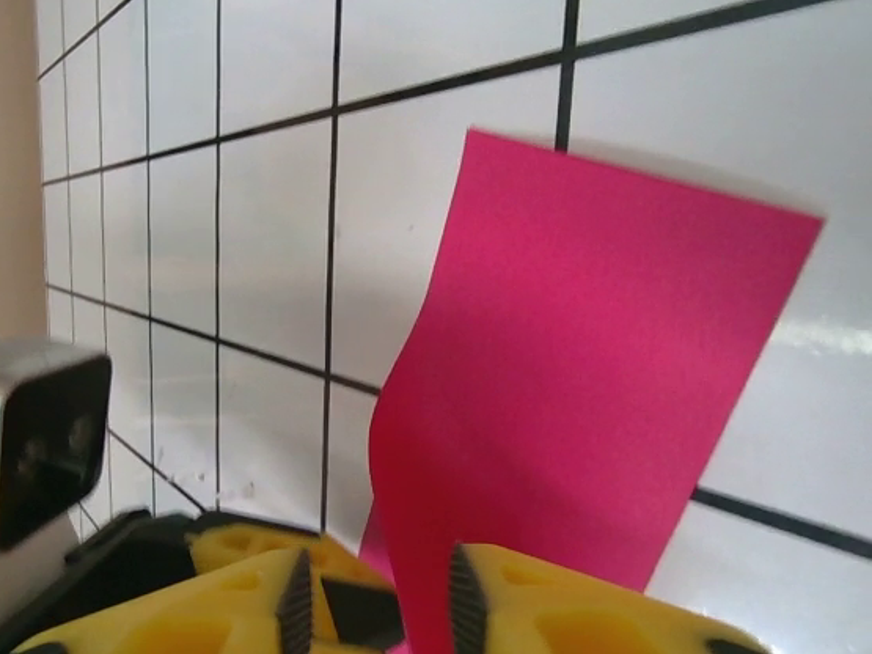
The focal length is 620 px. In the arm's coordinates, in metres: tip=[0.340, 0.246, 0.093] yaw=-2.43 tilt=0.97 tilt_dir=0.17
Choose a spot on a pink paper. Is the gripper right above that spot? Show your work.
Pink paper: pixel (605, 302)
Where the gripper would land: (656, 488)
Offset right in the image ≈ -0.011 m
Offset up in the image ≈ 0.044 m
Image right, in the arm's axes = (cos(yaw), sin(yaw)) = (cos(-2.43), sin(-2.43)) = (-0.757, -0.653)
Image up, in the arm's axes = (-sin(yaw), cos(yaw)) = (0.653, -0.757)
Move = offset right × image right + offset up × image up = -0.011 × (-0.757, -0.653) + 0.044 × (0.653, -0.757) = (0.037, -0.026) m
Target = tip + move = (0.340, 0.246) + (0.037, -0.026) = (0.377, 0.220) m
Length of the move = √(0.037² + (-0.026)²) = 0.045 m
Lined up (within 0.02 m)? 0.045 ≥ 0.02, so no
